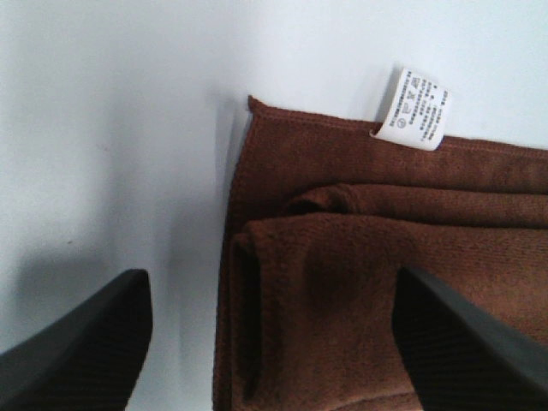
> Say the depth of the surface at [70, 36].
approx. 13.3 centimeters
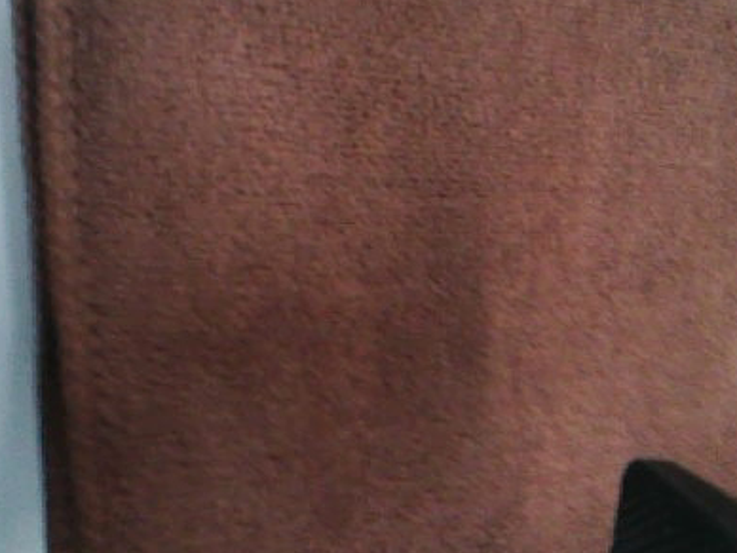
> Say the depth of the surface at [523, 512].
approx. 17.3 centimeters
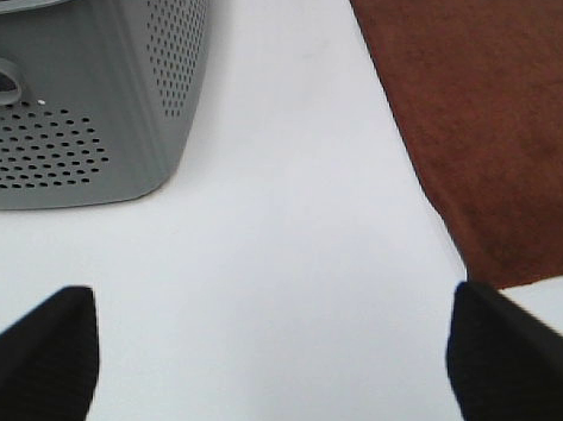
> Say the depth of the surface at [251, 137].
approx. 49.5 centimeters
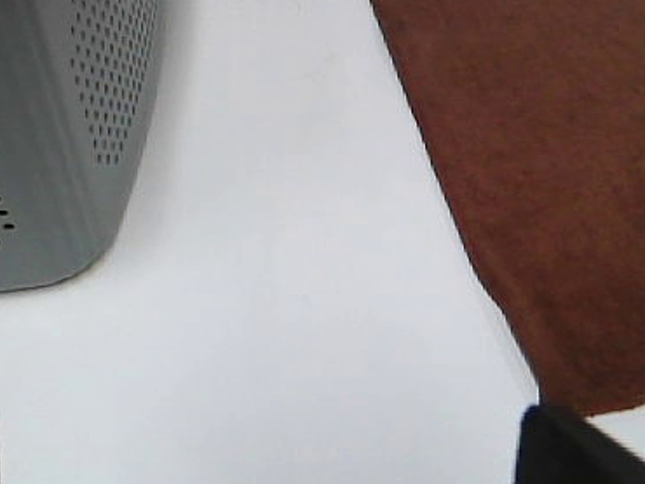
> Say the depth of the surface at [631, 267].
approx. 45.4 centimeters
